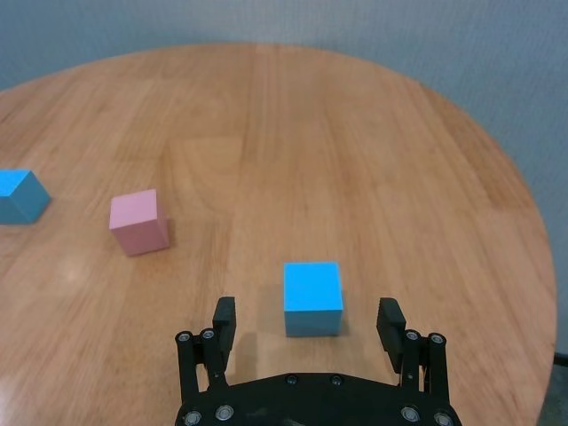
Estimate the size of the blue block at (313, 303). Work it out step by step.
Actual size ~ 4.1 cm
Edge pixels: (313, 262), (313, 335)
Apparent size = 335 - 262 = 73 px
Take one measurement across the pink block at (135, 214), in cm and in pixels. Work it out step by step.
Actual size ~ 4.1 cm
Edge pixels: (131, 193), (144, 252)
Apparent size = sqrt((144 - 131)**2 + (252 - 193)**2) = 60 px
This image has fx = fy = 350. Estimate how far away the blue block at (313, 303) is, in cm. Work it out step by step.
Distance from the camera = focal length * actual size / apparent size = 350 * 4.1 / 73 = 19.7 cm
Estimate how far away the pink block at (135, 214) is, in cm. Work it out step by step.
Distance from the camera = focal length * actual size / apparent size = 350 * 4.1 / 60 = 23.9 cm
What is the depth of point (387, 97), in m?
0.378
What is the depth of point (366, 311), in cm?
20.6
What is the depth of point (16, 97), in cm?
41.5
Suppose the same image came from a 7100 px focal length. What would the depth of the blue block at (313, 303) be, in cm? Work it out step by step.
Distance from the camera = focal length * actual size / apparent size = 7100 * 4.1 / 73 = 398.8 cm
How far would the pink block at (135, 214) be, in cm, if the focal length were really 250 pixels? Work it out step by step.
Distance from the camera = focal length * actual size / apparent size = 250 * 4.1 / 60 = 17.1 cm
